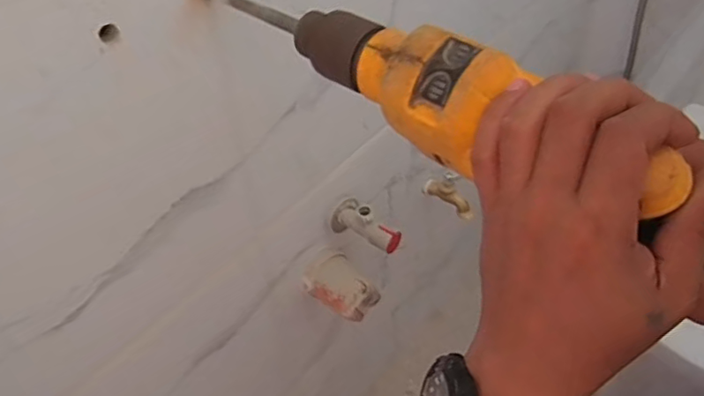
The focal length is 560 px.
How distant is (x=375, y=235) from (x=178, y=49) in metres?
0.300

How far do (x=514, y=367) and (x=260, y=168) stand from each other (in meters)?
0.348

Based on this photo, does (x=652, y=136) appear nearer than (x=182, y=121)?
Yes

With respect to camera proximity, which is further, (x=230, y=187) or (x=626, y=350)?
(x=230, y=187)

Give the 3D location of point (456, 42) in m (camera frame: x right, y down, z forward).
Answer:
(0.052, -0.077, 0.273)

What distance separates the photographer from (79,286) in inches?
17.23

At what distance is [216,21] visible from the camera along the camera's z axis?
0.417 m

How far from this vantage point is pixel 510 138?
0.233 metres

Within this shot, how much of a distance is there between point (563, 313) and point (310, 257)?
1.579ft

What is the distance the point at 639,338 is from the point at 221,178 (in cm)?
37.0

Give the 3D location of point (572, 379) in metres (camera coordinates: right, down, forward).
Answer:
(0.094, 0.078, 0.229)

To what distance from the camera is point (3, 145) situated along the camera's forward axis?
35.4 centimetres

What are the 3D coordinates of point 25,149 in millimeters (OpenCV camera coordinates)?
(-194, -29, 363)

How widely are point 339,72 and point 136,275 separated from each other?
26.2 centimetres

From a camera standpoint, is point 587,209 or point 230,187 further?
point 230,187

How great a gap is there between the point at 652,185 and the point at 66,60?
33.4cm

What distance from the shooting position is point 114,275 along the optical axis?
457 millimetres

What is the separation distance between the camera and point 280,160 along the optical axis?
22.00 inches

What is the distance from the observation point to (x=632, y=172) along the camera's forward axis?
202 mm

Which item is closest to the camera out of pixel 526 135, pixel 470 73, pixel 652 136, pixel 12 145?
pixel 652 136

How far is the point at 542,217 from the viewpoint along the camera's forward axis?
8.66 inches

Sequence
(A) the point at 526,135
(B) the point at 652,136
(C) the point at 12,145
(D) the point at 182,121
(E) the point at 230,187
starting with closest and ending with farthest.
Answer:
(B) the point at 652,136 < (A) the point at 526,135 < (C) the point at 12,145 < (D) the point at 182,121 < (E) the point at 230,187

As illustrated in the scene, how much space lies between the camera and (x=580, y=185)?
0.215 meters
